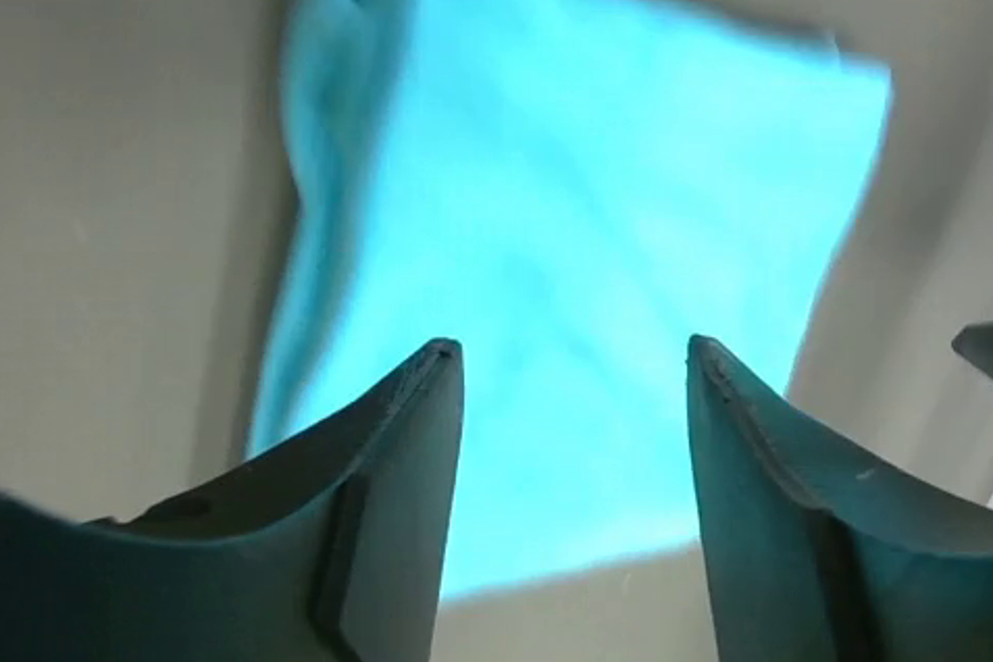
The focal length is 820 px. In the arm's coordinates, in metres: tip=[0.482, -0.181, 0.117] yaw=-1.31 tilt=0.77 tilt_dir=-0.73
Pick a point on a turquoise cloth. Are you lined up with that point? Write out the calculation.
Turquoise cloth: at (563, 169)
Where the gripper would land if lowered straight down: (403, 237)
Error right in the image ~ 0.053 m
Error up in the image ~ 0.001 m
Image right, in the arm's axes = (cos(yaw), sin(yaw)) = (cos(-1.31), sin(-1.31)) = (0.258, -0.966)
Image up, in the arm's axes = (-sin(yaw), cos(yaw)) = (0.966, 0.258)
Move = error right * image right + error up * image up = 0.053 * (0.258, -0.966) + 0.001 * (0.966, 0.258) = (0.015, -0.051) m
Goal = tip + move = (0.482, -0.181) + (0.015, -0.051) = (0.497, -0.232) m
Length of the move = sqrt(0.015**2 + (-0.051)**2) = 0.053 m
Lined up (within 0.02 m)? 0.053 >= 0.02, so no
